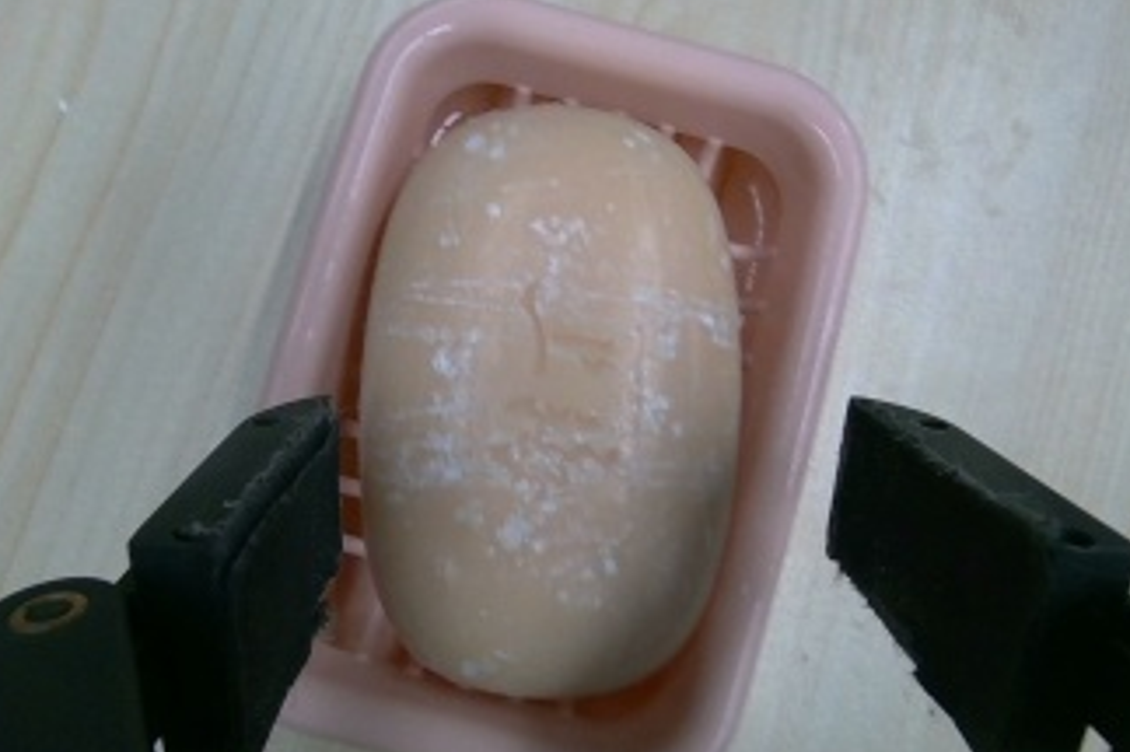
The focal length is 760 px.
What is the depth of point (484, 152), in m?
0.113
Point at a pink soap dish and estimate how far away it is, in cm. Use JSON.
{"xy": [481, 54], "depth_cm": 12.8}
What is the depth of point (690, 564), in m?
0.109
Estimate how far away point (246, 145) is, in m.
0.153
